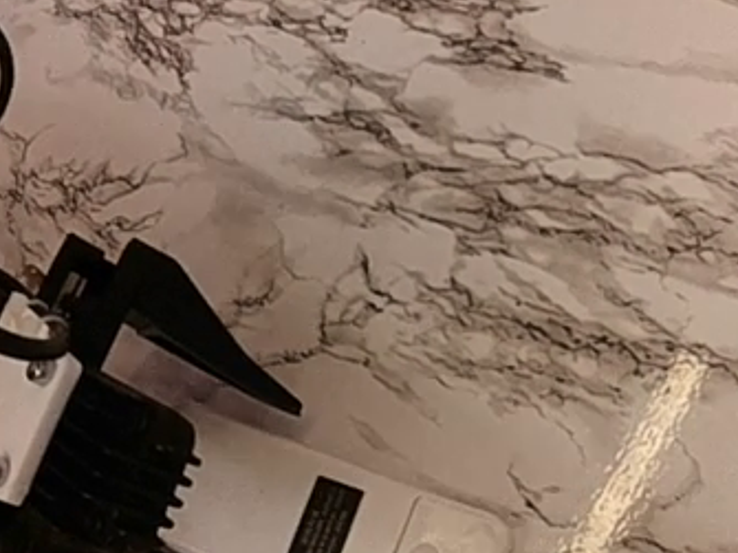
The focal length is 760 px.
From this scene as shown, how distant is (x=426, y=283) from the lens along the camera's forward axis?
1.018 feet

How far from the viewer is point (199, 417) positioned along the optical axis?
0.945ft

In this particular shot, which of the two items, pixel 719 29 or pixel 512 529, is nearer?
pixel 512 529

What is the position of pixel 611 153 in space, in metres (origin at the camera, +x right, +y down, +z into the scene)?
(0.108, -0.055, 0.326)

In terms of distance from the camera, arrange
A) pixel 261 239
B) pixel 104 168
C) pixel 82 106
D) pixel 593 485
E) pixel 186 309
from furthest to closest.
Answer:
pixel 82 106
pixel 104 168
pixel 261 239
pixel 593 485
pixel 186 309

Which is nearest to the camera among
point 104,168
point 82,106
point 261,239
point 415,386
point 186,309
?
point 186,309

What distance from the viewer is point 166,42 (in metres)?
0.425

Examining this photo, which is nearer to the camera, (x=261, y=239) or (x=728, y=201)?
(x=728, y=201)

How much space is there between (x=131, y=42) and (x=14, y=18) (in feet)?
0.412

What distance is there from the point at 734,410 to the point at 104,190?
0.309 metres

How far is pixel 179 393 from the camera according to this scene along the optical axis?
0.307 metres

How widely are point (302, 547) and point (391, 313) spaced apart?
10.2 centimetres

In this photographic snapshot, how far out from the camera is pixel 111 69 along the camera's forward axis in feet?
1.393

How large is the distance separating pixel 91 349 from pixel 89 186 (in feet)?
0.604

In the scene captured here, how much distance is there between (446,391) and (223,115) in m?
0.191

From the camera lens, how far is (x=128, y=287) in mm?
223

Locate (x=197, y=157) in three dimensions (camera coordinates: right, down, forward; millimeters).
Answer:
(-86, -59, 371)

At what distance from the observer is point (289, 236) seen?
0.336 metres

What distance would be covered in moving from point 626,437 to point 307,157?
0.193m

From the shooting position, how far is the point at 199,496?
0.263m

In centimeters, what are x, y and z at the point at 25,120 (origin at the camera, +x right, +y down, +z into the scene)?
(-20.7, -9.1, 41.8)

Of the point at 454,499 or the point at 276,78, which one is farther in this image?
the point at 276,78

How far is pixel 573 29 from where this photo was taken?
370mm
